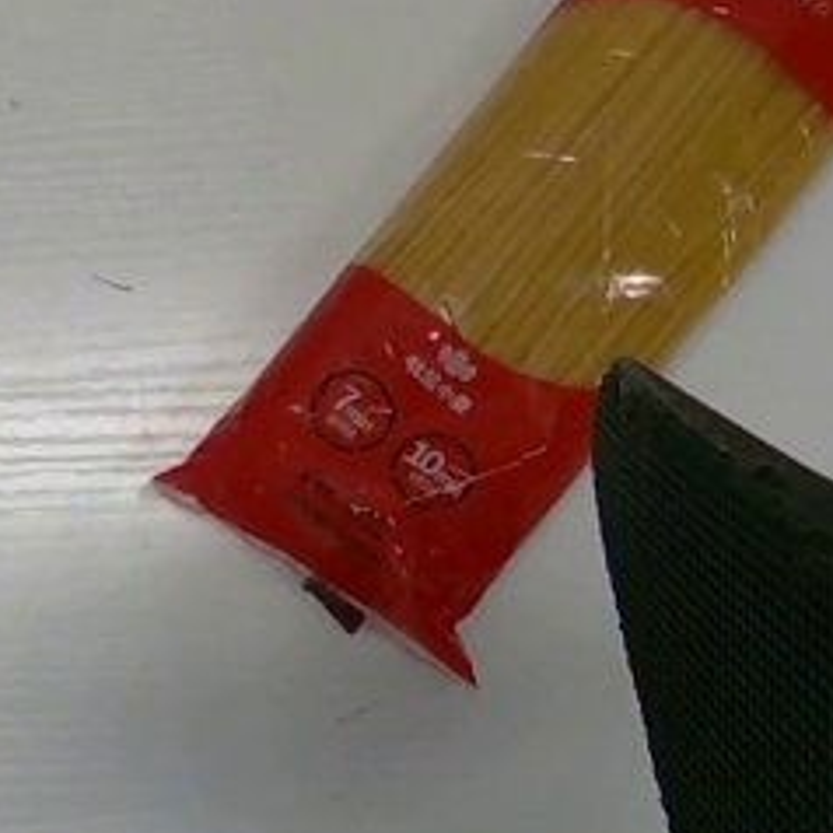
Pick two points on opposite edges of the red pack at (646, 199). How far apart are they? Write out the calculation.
True span ≈ 7.9 cm
Edges: (494, 89), (741, 268)
Apparent span = √((741 - 494)² + (268 - 89)²) = 305 px
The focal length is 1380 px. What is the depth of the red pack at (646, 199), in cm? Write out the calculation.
Distance from the camera = focal length · true span / apparent span = 1380 · 7.9 / 305 = 35.7 cm
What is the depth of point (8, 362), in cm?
36.7
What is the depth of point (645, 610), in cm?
13.0
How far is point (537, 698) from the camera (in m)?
0.353
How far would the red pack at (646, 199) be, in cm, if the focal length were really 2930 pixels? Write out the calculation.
Distance from the camera = focal length · true span / apparent span = 2930 · 7.9 / 305 = 75.9 cm
